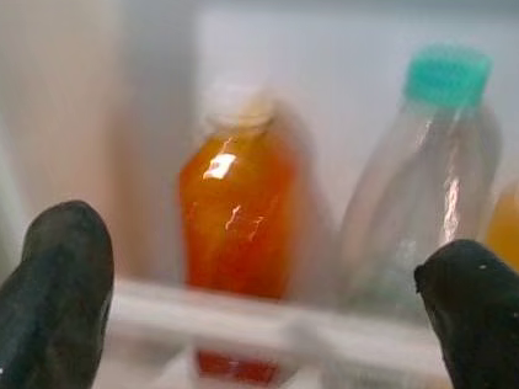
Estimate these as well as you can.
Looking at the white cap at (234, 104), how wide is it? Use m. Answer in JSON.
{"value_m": 0.019}
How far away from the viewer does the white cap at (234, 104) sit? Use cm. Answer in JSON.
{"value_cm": 22.1}
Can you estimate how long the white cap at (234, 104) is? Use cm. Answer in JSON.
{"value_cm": 3.1}
